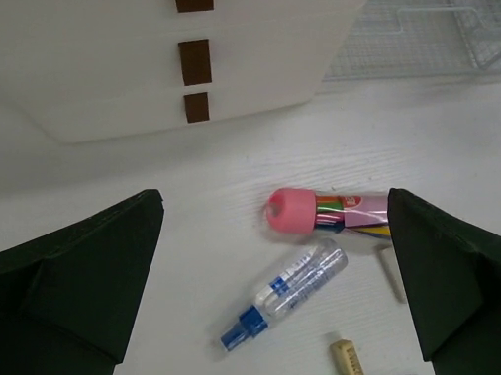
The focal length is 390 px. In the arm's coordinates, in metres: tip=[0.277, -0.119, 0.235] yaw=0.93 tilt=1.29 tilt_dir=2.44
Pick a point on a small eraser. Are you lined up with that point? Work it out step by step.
Small eraser: pixel (386, 253)
Spot straight below the gripper: (232, 264)
Offset right in the image: about 0.150 m
Offset up in the image: about 0.012 m
Image right, in the arm's axes = (cos(yaw), sin(yaw)) = (cos(0.93), sin(0.93)) = (0.598, 0.802)
Image up, in the arm's axes = (-sin(yaw), cos(yaw)) = (-0.802, 0.598)
Move = offset right * image right + offset up * image up = 0.150 * (0.598, 0.802) + 0.012 * (-0.802, 0.598) = (0.080, 0.127) m
Target = tip + move = (0.277, -0.119) + (0.080, 0.127) = (0.357, 0.008) m
Distance to move = sqrt(0.080^2 + 0.127^2) = 0.150 m
Lined up (within 0.02 m)? 0.150 >= 0.02, so no
